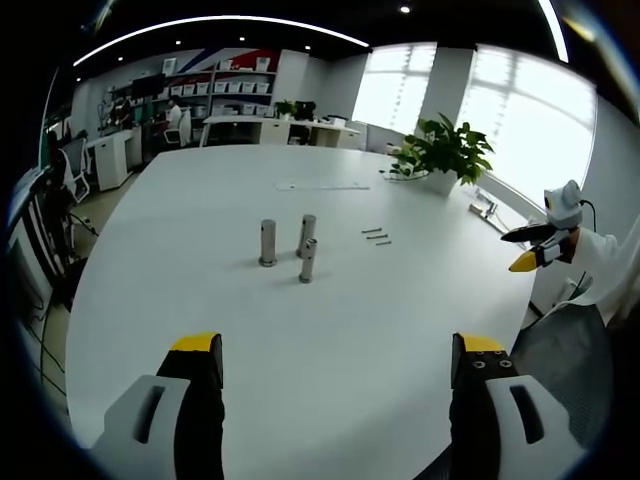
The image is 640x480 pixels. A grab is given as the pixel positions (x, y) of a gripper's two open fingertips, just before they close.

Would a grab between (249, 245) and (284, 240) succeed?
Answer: Yes

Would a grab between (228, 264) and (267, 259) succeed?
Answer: No

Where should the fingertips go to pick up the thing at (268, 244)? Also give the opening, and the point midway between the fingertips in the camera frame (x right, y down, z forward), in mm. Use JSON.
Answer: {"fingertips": [[253, 234], [283, 250]], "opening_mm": 55, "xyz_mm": [-88, -3, 275]}

